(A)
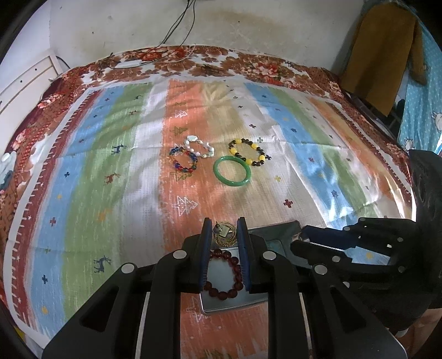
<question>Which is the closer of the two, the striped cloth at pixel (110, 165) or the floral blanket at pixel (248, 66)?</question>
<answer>The striped cloth</answer>
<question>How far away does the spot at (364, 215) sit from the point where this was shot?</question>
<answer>12.4in</answer>
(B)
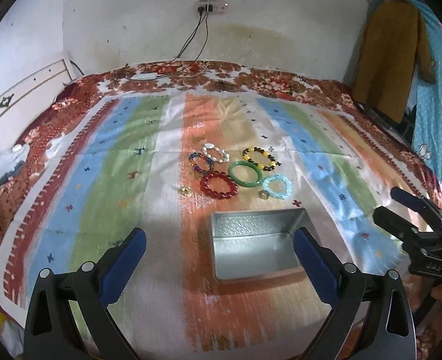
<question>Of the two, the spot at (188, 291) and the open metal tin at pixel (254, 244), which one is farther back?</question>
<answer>The open metal tin at pixel (254, 244)</answer>
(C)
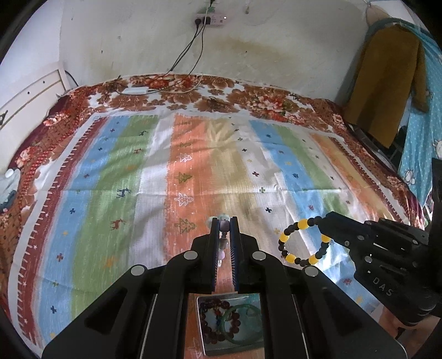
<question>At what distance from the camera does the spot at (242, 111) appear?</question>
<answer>29.6in</answer>
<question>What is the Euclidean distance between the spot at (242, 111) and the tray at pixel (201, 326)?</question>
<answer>31.5in</answer>
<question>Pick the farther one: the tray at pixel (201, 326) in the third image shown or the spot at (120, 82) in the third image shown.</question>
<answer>The spot at (120, 82) in the third image shown</answer>
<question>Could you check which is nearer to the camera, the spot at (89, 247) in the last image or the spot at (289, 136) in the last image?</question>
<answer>The spot at (89, 247) in the last image</answer>
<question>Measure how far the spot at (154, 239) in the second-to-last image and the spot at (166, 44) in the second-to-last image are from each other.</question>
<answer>42.1in</answer>
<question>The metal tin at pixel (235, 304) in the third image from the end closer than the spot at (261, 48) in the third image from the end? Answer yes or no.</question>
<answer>Yes</answer>
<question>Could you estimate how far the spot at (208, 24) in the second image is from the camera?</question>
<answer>29.7in</answer>
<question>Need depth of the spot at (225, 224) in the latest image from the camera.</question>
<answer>4.5in</answer>
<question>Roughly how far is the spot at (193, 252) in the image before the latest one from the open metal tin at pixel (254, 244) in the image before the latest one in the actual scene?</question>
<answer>3.8in</answer>
